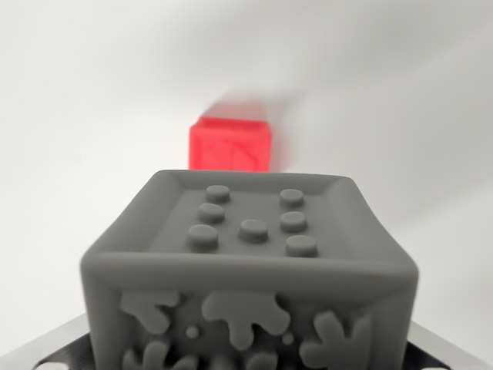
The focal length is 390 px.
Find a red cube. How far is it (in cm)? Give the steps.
Location: (225, 144)
Edge pixels: (189, 142), (270, 145)
Apparent size = √((270 − 189)² + (145 − 142)²) = 81 px
Real size ≈ 5.3 cm
Distance from the camera = focal length × real size ÷ apparent size = 390 × 5.3 ÷ 81 = 25.5 cm
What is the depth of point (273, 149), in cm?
31.0
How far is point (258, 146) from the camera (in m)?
0.26
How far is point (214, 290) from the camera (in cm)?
7.0
